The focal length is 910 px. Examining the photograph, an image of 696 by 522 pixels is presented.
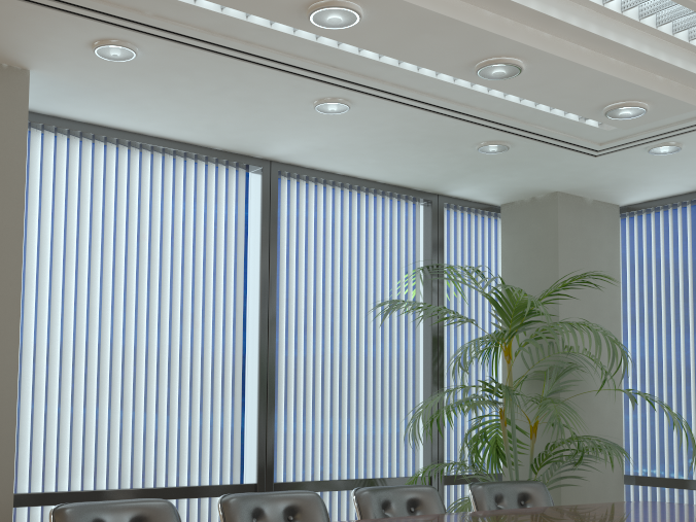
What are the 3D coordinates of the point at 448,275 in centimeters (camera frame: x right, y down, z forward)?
(82, 12, 752)

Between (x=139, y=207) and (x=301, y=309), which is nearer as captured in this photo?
(x=139, y=207)

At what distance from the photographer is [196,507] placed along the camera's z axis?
5879 millimetres

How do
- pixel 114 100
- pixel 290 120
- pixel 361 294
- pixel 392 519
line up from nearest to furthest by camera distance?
pixel 392 519, pixel 114 100, pixel 290 120, pixel 361 294

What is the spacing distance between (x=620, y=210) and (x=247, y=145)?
11.4 ft

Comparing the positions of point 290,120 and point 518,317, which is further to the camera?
point 518,317

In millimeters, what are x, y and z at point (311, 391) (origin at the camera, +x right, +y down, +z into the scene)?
(-268, 956, 6577)

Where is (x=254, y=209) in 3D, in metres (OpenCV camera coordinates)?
(-0.66, -0.36, 6.45)

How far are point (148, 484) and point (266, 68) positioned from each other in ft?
8.95

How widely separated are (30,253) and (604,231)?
4628 millimetres

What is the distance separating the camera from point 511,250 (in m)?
7.67

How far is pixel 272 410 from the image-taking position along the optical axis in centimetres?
621

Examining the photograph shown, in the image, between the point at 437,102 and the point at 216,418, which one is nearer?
the point at 437,102

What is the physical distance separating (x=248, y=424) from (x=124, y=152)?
79.3 inches

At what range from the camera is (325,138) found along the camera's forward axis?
597cm

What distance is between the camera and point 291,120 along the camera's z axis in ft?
18.4

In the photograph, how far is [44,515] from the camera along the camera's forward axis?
5236mm

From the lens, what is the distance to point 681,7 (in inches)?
167

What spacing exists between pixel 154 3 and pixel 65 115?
68.3 inches

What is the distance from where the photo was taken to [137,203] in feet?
19.4

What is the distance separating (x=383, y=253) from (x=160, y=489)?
8.63 feet

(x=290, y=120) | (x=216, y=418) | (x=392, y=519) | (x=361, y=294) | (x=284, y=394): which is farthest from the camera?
(x=361, y=294)

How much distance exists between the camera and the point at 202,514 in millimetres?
5880
